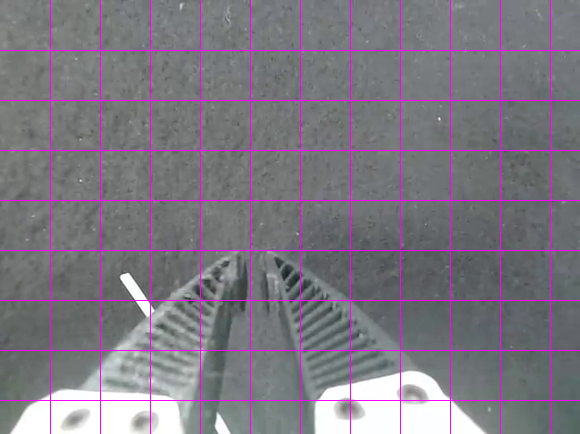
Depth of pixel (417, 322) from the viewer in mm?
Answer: The depth is 165 mm.
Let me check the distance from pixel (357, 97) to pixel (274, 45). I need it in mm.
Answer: approx 44 mm
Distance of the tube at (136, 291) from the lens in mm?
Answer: Around 163 mm.
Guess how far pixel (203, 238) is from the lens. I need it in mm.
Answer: The depth is 167 mm.
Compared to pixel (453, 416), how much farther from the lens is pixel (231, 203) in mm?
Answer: My estimate is 97 mm.
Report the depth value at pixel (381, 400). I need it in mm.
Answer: Depth: 76 mm.
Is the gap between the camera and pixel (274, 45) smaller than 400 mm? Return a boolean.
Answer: True
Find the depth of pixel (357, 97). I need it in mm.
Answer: Somewhere near 180 mm.
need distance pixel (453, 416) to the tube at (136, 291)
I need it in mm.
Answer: Around 126 mm, point to point.
